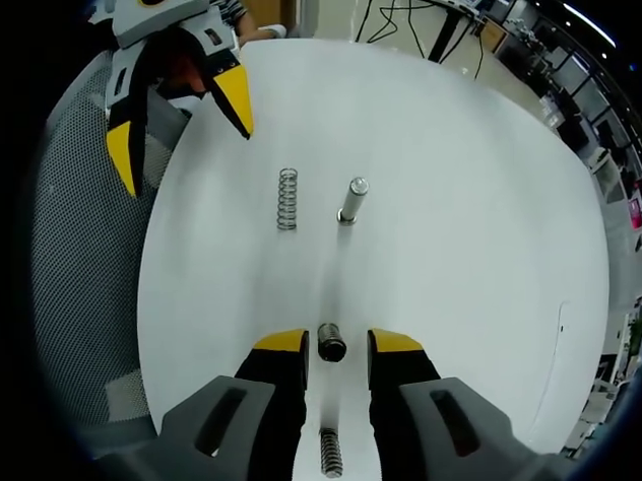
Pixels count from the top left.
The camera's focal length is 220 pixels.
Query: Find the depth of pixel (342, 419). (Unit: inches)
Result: 5.4 inches
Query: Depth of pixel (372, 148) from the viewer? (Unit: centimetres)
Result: 20.1 centimetres
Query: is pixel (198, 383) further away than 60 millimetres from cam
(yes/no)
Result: Yes
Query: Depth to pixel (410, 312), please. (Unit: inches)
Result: 6.5 inches
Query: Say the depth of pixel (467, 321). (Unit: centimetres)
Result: 16.2 centimetres
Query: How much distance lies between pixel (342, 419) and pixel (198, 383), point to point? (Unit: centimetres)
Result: 13.2 centimetres
